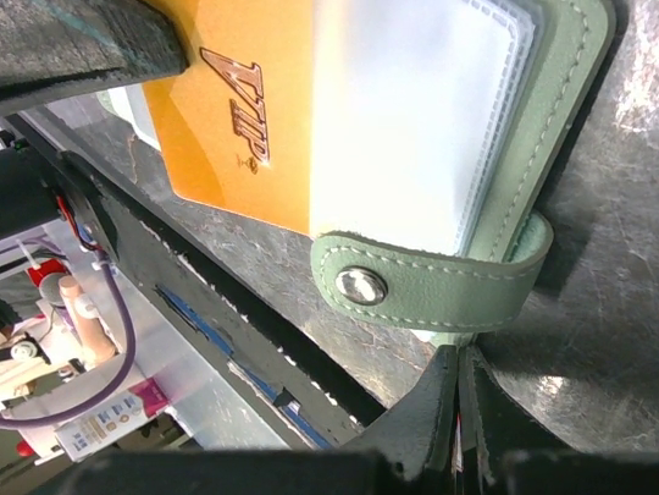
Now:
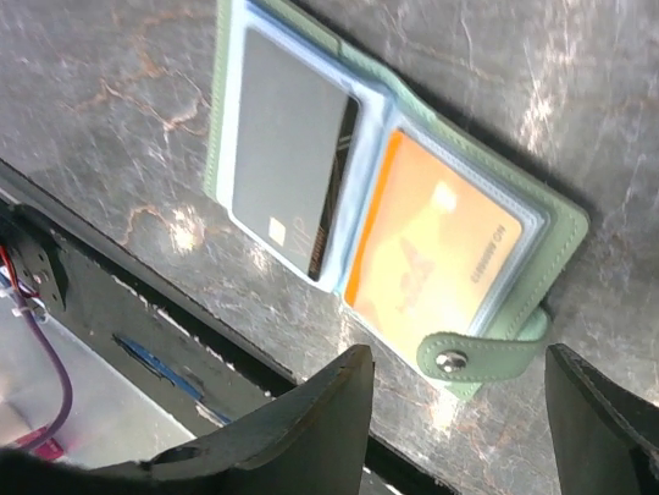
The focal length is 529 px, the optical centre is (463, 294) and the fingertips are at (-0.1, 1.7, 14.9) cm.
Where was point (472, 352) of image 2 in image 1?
[393, 273]
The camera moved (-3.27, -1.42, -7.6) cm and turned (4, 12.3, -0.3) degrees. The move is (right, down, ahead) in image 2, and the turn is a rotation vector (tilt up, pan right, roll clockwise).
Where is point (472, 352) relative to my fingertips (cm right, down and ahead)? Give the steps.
In image 1: (393, 273)
Lens distortion: small
Corrected for the turn = (393, 273) rotated by (-4, -12.3, 0.3) degrees = (272, 309)
Disparity in x = 272 - 472 = -200 px
Pixels from centre = 272 - 463 = -191 px
Depth = (focal length * move right - pixels from centre * move ahead) / disparity = (529 * (-3.27) - (-191) * (-7.6)) / (-200) = (-1729.83 - 1451.6) / (-200) = -3181.43 / (-200) = 15.9 cm
Right of the camera = (x - centre x) * depth / focal length = (472 - 463) * 15.9 / 529 = 0.3 cm
Down from the camera = (y - centre y) * depth / focal length = (352 - 294) * 15.9 / 529 = 1.7 cm
Offset = (right, down, depth) - fingertips = (0.3, 1.7, 15.9) - (-0.1, 1.7, 14.9) = (0.4, 0.0, 1.0) cm
Between the fingers? maybe
